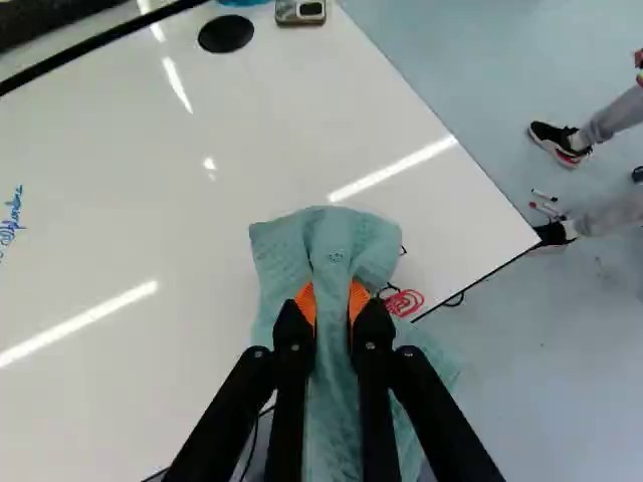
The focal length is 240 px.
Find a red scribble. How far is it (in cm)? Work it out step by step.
Position in the image: (404, 302)
Edge pixels: (400, 290), (411, 315)
Size in the image = √((411 − 400)² + (315 − 290)²) = 27 px
Actual size ≈ 2.8 cm
Distance from the camera = focal length × actual size / size in the image = 240 × 2.8 / 27 = 24.9 cm
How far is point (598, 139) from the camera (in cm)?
104.5
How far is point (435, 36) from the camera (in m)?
1.46
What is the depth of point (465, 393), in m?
0.93
